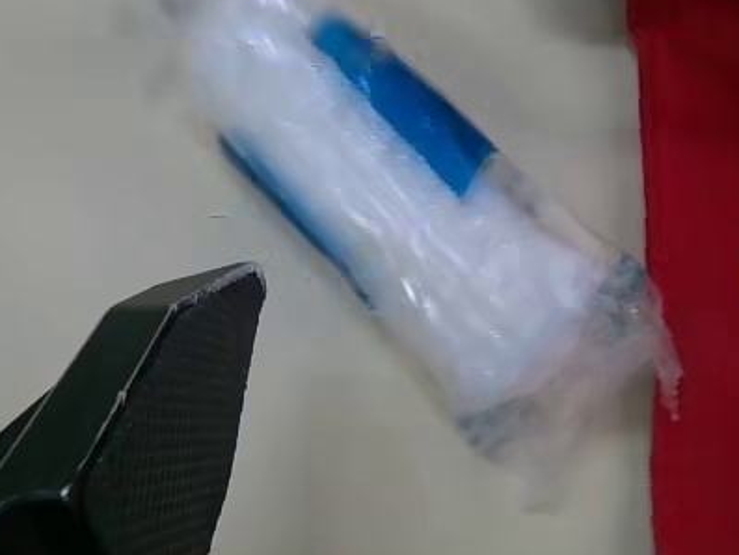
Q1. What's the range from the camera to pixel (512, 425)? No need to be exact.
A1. 13 centimeters

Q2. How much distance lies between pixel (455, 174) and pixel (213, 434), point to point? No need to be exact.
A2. 6 centimeters

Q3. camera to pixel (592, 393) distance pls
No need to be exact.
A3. 14 centimeters

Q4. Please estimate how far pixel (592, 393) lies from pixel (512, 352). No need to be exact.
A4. 3 centimeters

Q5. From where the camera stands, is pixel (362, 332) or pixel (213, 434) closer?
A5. Pixel (213, 434)

